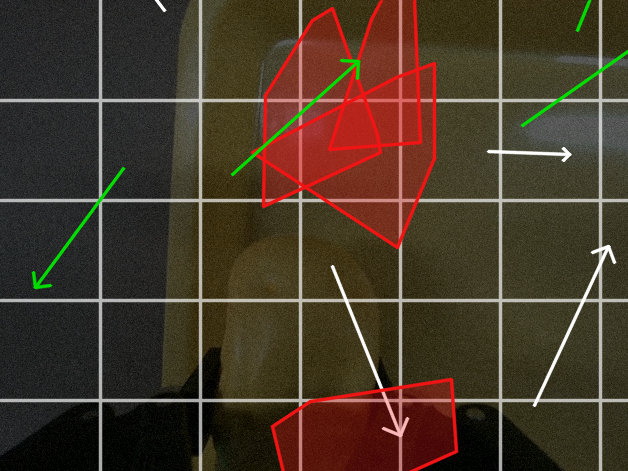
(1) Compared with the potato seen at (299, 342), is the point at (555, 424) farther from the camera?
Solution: yes
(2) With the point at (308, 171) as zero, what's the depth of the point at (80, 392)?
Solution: 6.1 cm
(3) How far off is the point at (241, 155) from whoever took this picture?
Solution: 19.1 cm
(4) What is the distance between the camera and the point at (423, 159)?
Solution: 17.7 cm
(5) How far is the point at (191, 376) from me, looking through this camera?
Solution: 13.3 cm
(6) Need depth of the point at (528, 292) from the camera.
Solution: 17.6 cm
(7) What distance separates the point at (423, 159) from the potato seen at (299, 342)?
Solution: 10.5 cm
